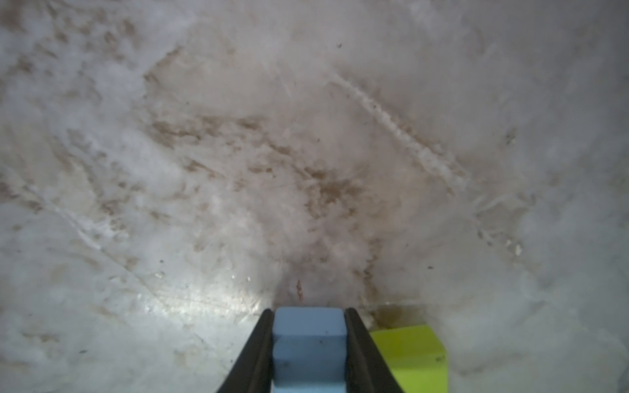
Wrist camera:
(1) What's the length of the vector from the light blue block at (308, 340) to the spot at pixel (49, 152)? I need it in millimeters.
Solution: Somewhere around 121 mm.
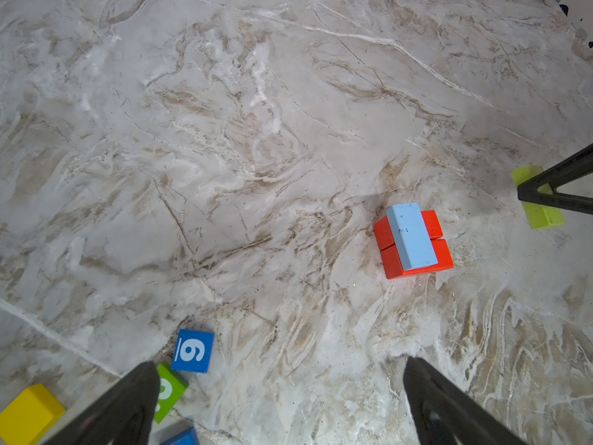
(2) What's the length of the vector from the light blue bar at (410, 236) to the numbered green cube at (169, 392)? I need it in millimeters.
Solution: Somewhere around 249 mm.
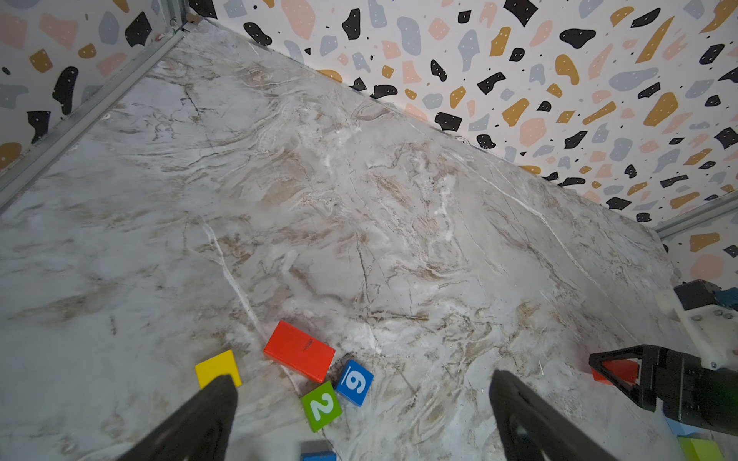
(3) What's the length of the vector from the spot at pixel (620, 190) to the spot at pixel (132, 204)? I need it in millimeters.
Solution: Somewhere around 940 mm.
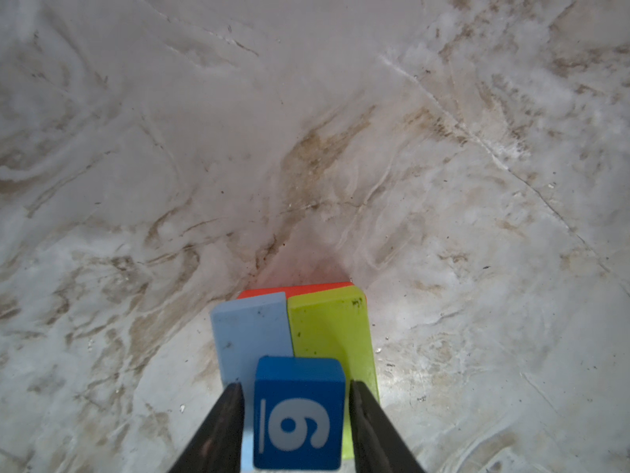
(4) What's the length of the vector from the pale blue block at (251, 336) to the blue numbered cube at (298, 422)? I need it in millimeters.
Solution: Somewhere around 32 mm.
